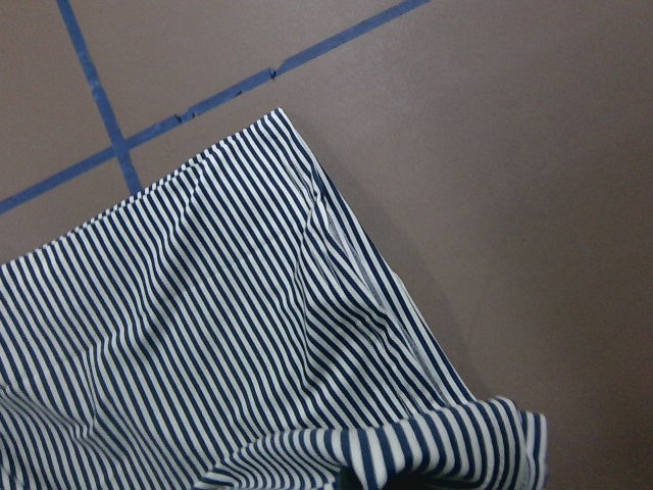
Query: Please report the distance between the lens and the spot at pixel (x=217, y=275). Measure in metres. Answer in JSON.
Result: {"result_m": 0.315}
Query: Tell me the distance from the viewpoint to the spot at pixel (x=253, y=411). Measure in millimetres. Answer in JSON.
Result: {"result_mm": 292}
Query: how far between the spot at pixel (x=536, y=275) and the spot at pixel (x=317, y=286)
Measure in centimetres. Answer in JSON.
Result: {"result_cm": 13.6}
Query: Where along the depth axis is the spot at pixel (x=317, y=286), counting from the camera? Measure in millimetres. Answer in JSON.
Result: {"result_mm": 297}
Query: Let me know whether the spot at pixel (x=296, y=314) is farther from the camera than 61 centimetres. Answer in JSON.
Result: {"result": false}
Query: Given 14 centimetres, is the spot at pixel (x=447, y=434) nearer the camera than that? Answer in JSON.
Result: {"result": false}
